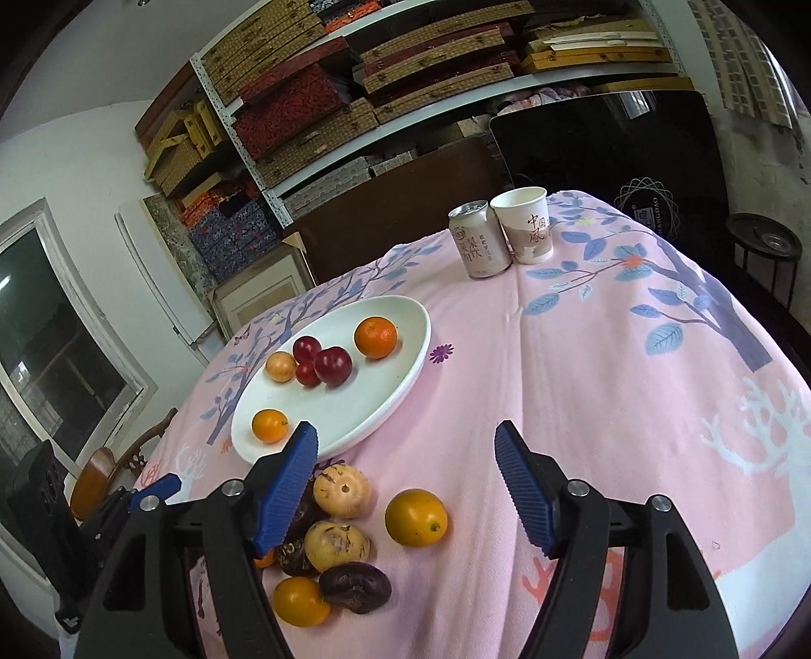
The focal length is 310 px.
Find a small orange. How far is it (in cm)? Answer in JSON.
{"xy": [375, 335], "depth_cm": 32.0}
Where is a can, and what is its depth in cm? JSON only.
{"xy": [474, 225], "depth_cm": 34.7}
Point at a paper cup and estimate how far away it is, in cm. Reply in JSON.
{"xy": [522, 209], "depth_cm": 31.1}
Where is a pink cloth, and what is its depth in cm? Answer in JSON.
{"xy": [626, 364], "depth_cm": 18.2}
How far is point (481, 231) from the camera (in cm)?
35.0
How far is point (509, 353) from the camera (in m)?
0.263
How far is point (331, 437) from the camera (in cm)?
27.5
